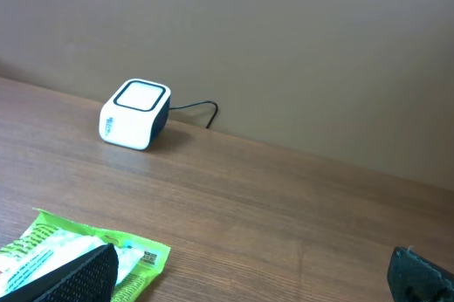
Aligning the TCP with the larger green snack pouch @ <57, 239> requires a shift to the left.
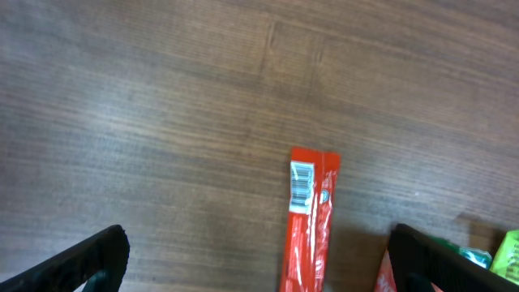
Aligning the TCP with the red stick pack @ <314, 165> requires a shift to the right.
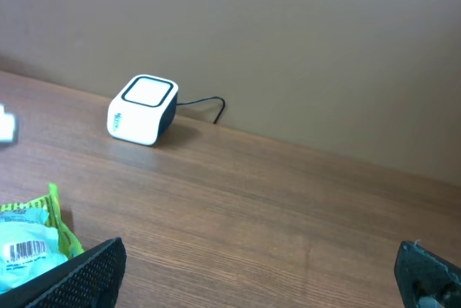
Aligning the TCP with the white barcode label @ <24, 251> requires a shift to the left.
